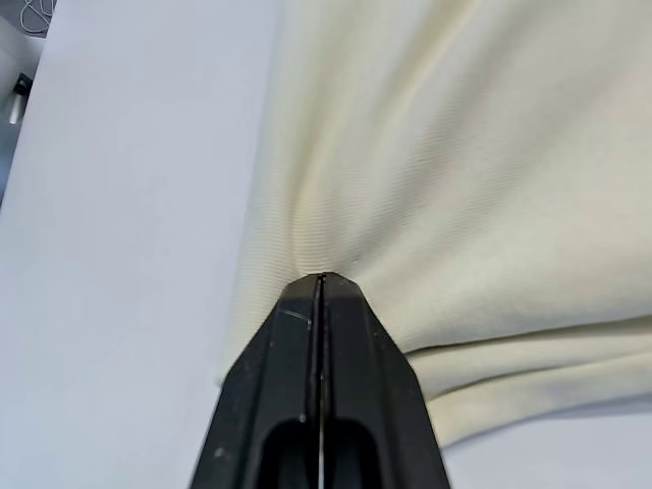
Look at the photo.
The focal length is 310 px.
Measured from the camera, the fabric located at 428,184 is 8.9 centimetres away.
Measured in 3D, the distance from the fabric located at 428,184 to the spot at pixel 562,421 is 6.8 centimetres.
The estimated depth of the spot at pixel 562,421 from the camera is 7.3 centimetres.
